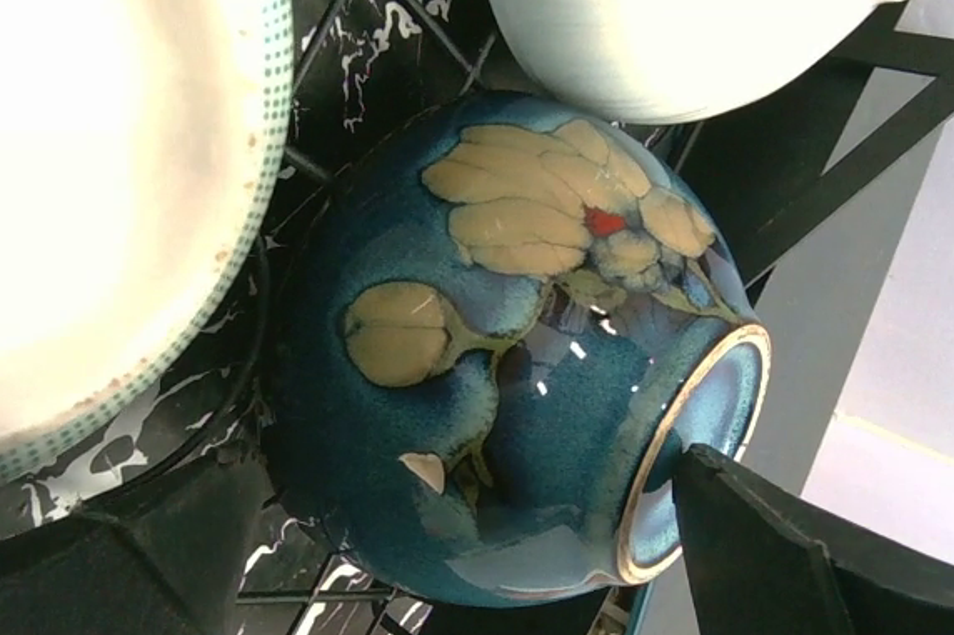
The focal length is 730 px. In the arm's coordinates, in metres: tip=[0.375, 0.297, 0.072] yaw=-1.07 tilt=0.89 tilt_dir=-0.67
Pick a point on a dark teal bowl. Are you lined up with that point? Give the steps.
Dark teal bowl: pixel (527, 345)
Where the gripper would land, going straight down: (463, 456)
Error right in the picture ≈ 0.000 m
Error up in the picture ≈ 0.033 m
Picture right, in the arm's axes = (cos(yaw), sin(yaw)) = (cos(-1.07), sin(-1.07)) = (0.480, -0.877)
Picture up, in the arm's axes = (-sin(yaw), cos(yaw)) = (0.877, 0.480)
Move = error right × picture right + error up × picture up = 0.000 × (0.480, -0.877) + 0.033 × (0.877, 0.480) = (0.029, 0.016) m
Goal = tip + move = (0.375, 0.297) + (0.029, 0.016) = (0.404, 0.313) m
Distance to move = √(0.029² + 0.016²) = 0.033 m
Lined up (within 0.02 m)? 0.033 ≥ 0.02, so no
